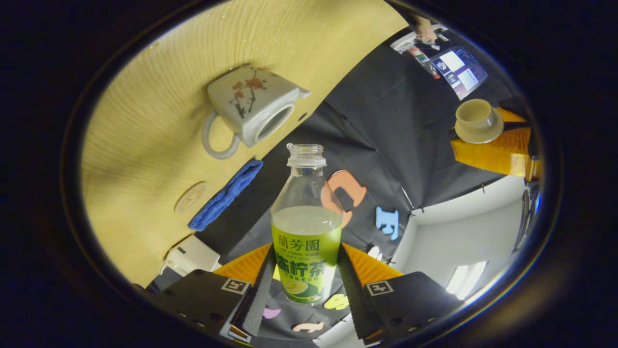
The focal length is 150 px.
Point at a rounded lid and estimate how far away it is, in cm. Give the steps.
Location: (305, 152)
Edges: (290, 155), (321, 155)
Apparent span = 321 − 290 = 31 px
Actual span ≈ 2.4 cm
Distance from the camera = focal length × actual span ÷ apparent span = 150 × 2.4 ÷ 31 = 11.6 cm
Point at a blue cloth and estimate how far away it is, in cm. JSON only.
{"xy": [211, 210], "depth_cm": 38.7}
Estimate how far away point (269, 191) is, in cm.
72.0
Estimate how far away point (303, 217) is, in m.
0.11
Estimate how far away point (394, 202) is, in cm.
122.2
